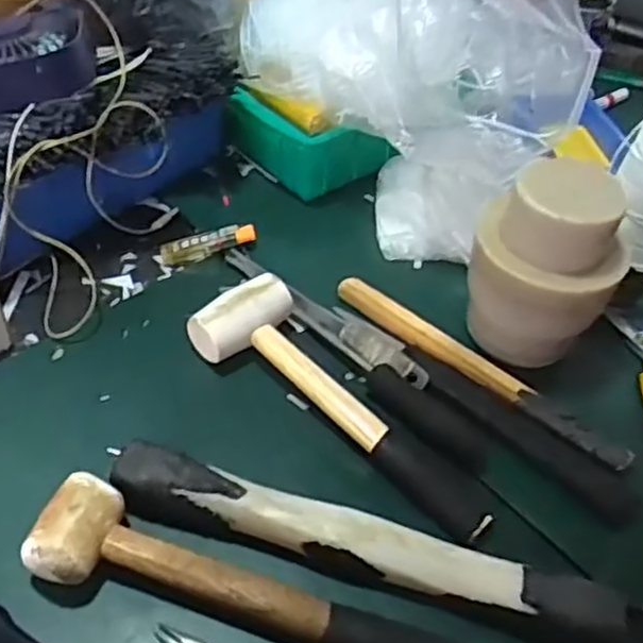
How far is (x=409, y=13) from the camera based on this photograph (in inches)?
22.19

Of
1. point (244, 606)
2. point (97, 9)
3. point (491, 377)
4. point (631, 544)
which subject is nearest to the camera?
point (244, 606)

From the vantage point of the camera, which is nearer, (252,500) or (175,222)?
(252,500)

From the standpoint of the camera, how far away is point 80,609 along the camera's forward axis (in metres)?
0.443

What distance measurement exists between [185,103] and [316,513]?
1.260 ft

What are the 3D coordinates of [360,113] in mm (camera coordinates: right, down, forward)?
(37, -194, 681)

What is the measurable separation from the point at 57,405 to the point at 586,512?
0.385 meters

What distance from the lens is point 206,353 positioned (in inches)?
22.30

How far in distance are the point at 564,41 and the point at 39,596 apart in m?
0.602

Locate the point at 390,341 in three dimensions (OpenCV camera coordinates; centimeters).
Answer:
(5.5, 1.6, 59.4)

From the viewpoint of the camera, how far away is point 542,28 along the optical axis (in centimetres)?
66.0

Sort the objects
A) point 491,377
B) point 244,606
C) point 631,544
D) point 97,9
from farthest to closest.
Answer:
point 97,9
point 491,377
point 631,544
point 244,606

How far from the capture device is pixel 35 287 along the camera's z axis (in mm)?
631

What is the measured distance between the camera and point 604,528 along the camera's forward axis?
517 mm

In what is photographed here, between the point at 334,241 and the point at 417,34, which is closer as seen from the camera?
the point at 417,34

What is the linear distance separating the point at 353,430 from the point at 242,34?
0.430 meters

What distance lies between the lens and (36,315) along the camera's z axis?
0.606m

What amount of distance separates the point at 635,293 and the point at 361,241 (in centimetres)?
24.6

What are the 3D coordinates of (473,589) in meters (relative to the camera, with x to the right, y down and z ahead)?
(0.091, 0.161, 0.450)

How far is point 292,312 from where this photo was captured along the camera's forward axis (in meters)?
0.614

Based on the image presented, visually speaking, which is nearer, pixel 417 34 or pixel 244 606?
pixel 244 606

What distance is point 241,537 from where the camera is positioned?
1.560 ft

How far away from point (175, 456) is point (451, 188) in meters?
0.366
